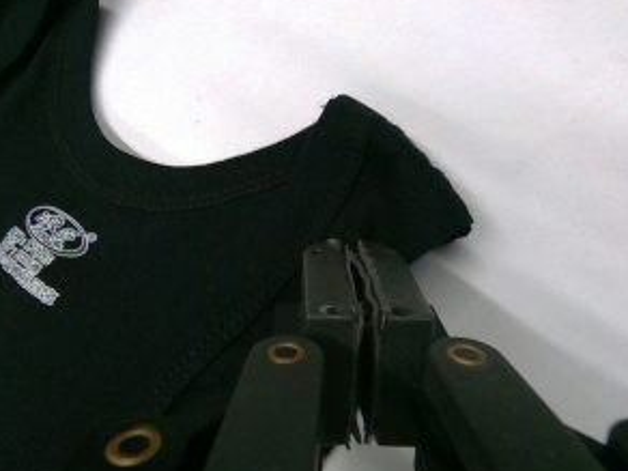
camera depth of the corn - Not in frame
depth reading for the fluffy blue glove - Not visible
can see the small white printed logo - Yes
